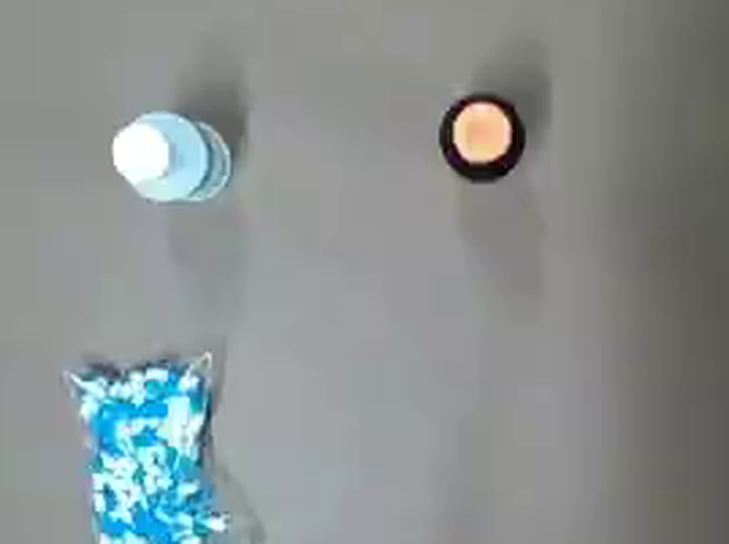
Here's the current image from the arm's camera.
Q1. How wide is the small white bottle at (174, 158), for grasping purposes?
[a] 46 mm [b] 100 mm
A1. [a] 46 mm

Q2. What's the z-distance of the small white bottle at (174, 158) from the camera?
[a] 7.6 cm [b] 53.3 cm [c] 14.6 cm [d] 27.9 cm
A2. [b] 53.3 cm

